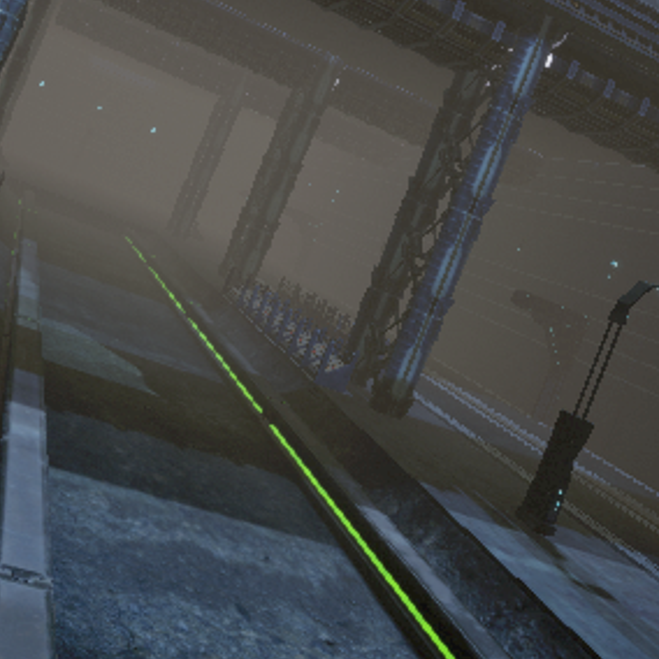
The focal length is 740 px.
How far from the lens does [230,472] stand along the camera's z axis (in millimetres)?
15683

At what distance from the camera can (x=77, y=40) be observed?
62567 millimetres

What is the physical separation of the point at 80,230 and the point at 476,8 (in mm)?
27879

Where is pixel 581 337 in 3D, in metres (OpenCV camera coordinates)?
(10.36, -0.07, 34.30)

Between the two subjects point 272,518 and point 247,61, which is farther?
point 247,61

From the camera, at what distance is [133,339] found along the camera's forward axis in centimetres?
2230

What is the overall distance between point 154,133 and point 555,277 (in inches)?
1942

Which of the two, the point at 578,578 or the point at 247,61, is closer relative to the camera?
the point at 578,578

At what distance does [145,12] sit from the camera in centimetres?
3041

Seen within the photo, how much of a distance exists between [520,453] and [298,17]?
1831 centimetres

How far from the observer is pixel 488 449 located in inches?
939

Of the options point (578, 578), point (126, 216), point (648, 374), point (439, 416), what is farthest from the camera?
point (126, 216)

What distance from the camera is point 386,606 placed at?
43.5ft

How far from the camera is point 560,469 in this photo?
1693cm

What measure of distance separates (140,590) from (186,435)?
6475 millimetres

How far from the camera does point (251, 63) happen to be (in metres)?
33.0

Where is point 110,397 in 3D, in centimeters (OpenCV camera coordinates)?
(-492, 144, 1651)

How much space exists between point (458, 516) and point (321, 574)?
11.9 ft

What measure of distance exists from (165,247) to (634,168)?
24311 mm

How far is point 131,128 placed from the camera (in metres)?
72.3

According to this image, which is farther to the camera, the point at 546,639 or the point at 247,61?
the point at 247,61

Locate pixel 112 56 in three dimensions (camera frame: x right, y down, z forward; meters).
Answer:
(-20.56, -25.79, 64.92)

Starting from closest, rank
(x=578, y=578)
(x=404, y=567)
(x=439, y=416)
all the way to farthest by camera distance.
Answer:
(x=404, y=567) < (x=578, y=578) < (x=439, y=416)
